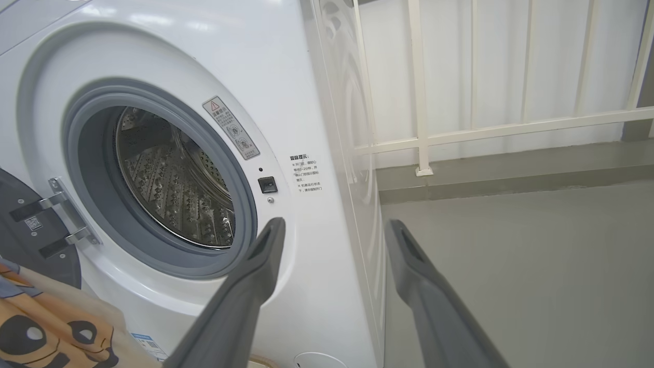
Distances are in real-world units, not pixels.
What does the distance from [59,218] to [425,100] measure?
102.5 centimetres

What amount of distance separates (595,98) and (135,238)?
4.537 ft

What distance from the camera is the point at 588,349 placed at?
17.36 inches

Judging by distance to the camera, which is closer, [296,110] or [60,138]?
[296,110]

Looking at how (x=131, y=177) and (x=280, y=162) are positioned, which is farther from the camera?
(x=131, y=177)

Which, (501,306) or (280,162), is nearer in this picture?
(280,162)

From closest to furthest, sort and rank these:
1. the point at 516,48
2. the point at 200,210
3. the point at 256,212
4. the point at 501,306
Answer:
the point at 256,212 → the point at 501,306 → the point at 200,210 → the point at 516,48

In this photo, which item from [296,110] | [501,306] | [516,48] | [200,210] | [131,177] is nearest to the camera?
[296,110]

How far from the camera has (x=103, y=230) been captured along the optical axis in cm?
43.3

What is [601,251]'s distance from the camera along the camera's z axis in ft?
2.05

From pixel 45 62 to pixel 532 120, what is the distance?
126.5 cm

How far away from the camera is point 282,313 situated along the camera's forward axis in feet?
1.32

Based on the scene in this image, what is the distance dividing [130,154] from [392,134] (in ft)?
2.81

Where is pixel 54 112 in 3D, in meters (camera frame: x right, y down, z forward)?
(-0.386, -0.102, 0.342)

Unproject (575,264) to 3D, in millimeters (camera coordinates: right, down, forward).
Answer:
(624, 203, 612)

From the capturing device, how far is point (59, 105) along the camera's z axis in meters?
0.34

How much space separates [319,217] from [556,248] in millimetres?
745

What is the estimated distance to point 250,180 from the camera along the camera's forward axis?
12.76 inches

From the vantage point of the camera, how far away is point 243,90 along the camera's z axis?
253 millimetres

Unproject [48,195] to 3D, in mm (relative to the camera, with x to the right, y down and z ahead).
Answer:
(-461, 19, 400)

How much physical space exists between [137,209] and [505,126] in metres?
1.13

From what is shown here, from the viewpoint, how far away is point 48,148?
37.7 centimetres

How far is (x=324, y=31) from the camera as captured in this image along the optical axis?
264 millimetres
